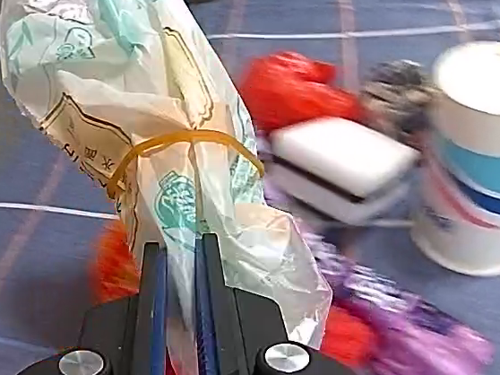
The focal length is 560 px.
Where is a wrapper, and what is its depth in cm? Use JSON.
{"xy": [106, 56], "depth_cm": 15.9}
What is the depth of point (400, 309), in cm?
19.8
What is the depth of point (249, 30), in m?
0.44
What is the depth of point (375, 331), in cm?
19.6
